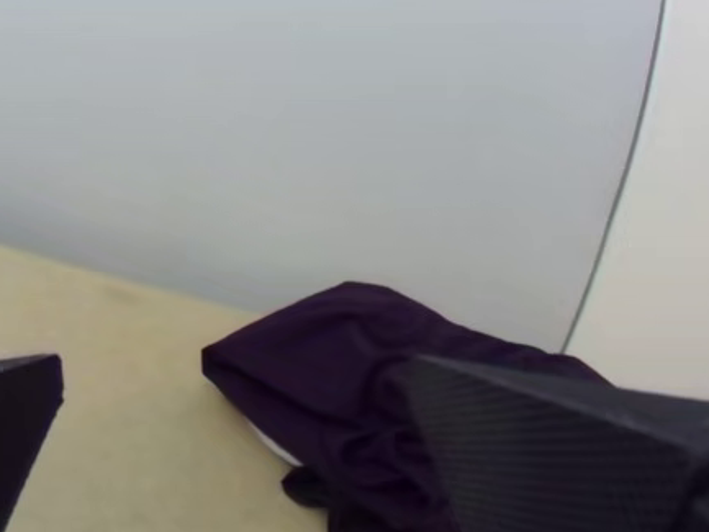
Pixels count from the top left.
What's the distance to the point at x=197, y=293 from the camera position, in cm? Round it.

62

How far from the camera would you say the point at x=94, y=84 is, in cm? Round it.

52

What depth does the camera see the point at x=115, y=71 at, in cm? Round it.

52

